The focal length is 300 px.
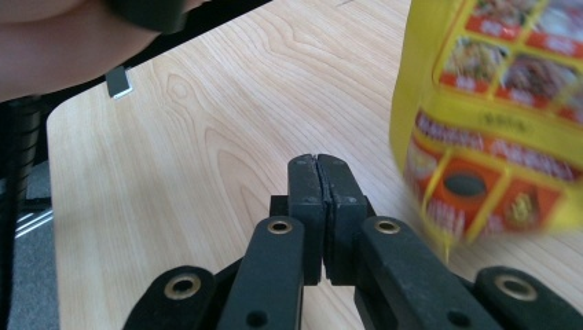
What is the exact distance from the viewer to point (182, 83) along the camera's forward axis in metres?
0.284

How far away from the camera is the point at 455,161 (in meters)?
0.110

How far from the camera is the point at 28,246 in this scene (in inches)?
40.19

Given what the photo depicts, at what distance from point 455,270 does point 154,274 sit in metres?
0.164

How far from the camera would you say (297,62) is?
0.269 meters

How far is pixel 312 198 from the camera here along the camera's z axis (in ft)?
0.265

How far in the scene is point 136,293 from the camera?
0.557 ft

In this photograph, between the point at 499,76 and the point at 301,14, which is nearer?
the point at 499,76

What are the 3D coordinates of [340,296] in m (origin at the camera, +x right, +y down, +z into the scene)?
(0.025, 0.066, 0.149)

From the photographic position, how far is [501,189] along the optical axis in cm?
10.4

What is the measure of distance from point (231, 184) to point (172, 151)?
64 mm

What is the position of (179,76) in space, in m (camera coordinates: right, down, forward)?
(-0.109, -0.086, 0.291)

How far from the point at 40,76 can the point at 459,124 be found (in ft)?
0.452

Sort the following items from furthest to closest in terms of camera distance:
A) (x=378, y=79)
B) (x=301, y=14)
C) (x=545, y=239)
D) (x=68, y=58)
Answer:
(x=301, y=14) → (x=378, y=79) → (x=545, y=239) → (x=68, y=58)

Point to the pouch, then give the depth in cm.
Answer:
(494, 124), 10.2 cm

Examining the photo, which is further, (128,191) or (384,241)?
(128,191)

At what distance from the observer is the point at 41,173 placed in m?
1.176

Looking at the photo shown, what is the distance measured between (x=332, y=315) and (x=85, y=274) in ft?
0.499
